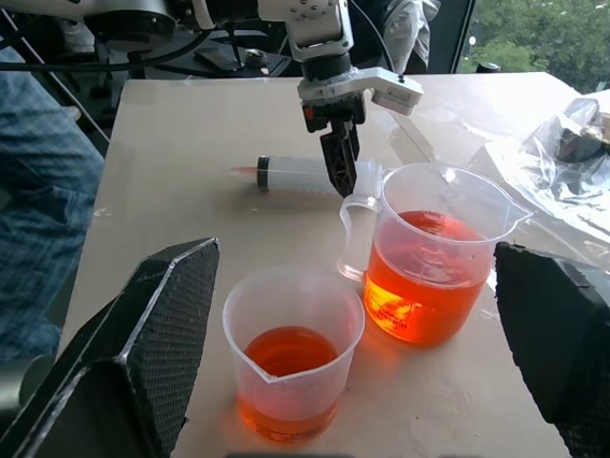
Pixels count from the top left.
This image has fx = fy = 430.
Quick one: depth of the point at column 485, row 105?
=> 25.9 inches
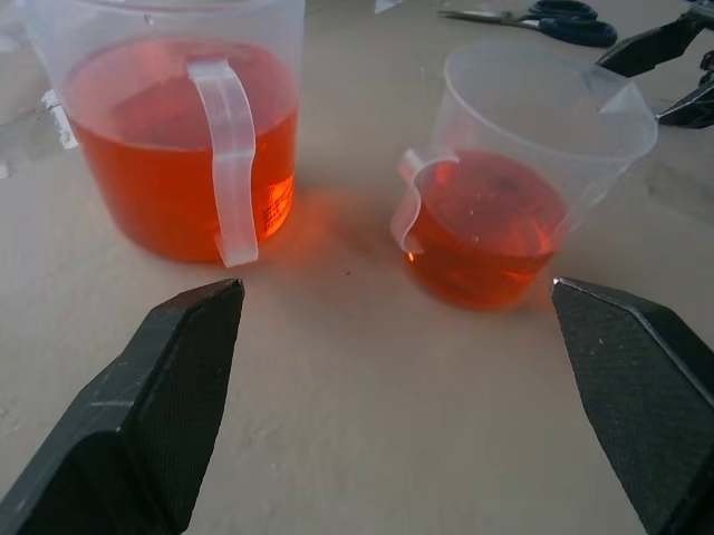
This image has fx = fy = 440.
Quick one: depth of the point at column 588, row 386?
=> 3.3 inches
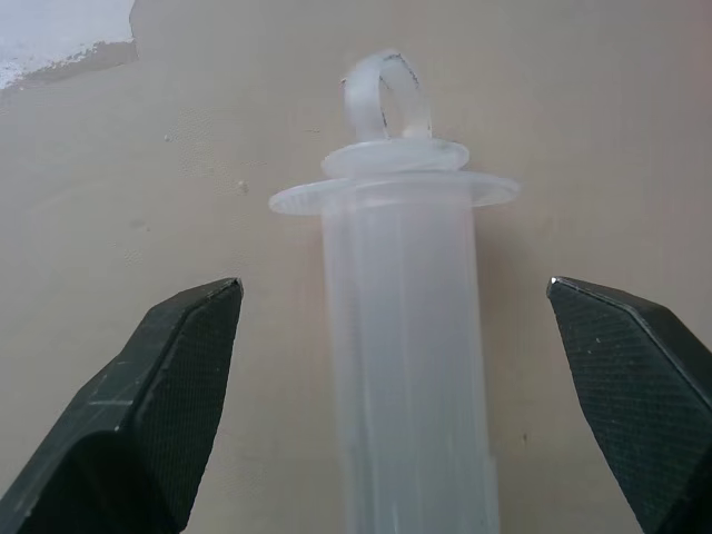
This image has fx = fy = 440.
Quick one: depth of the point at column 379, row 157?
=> 3.8 inches
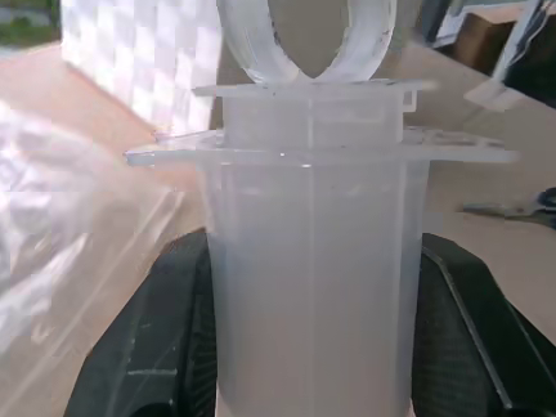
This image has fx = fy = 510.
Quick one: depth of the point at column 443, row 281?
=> 3.0 inches
